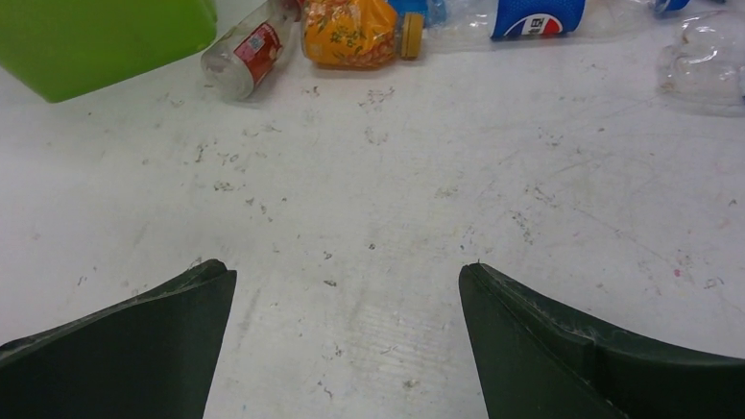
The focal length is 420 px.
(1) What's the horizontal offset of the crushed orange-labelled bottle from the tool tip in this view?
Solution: Just about 0.8 cm right.
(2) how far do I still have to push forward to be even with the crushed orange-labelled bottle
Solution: Looks like 30.5 cm.
